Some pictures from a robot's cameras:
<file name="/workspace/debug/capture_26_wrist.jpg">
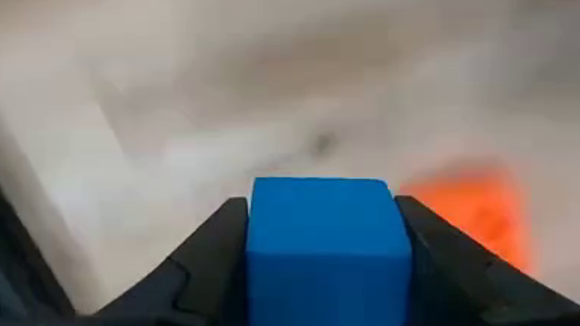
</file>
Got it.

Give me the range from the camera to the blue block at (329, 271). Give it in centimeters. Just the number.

8.1

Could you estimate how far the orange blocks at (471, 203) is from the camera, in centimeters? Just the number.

17.1

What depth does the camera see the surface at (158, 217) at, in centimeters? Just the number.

18.0

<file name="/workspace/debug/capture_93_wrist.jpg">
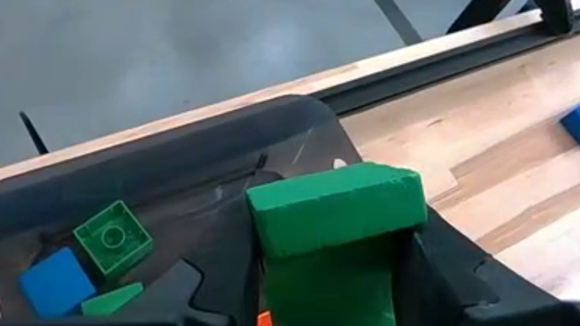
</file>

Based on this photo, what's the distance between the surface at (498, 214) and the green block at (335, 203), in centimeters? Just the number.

32.4

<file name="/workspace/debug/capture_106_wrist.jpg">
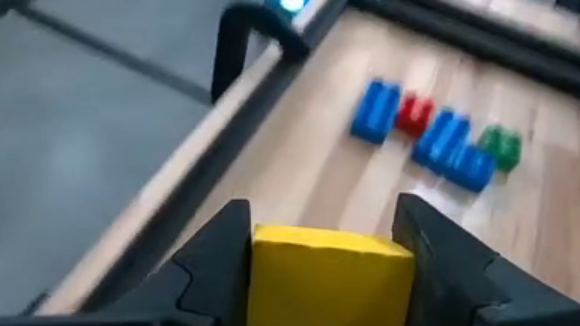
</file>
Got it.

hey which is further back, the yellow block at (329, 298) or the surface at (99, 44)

surface at (99, 44)

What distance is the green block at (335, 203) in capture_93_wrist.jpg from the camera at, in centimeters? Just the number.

8.7

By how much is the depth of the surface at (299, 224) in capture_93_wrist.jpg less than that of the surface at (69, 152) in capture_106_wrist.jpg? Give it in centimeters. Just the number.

131.2

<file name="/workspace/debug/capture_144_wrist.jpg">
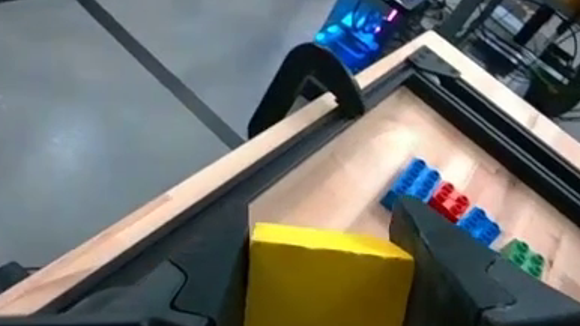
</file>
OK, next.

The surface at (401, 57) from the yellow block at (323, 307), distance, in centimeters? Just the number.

55.8

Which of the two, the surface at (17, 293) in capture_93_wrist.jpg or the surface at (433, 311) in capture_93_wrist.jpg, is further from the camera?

surface at (17, 293) in capture_93_wrist.jpg

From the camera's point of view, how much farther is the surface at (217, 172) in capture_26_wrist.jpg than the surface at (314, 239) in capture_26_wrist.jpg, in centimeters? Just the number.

8.9

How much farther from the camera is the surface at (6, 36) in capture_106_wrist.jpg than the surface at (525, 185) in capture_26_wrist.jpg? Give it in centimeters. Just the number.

148.1

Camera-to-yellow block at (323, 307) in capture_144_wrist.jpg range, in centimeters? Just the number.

9.3

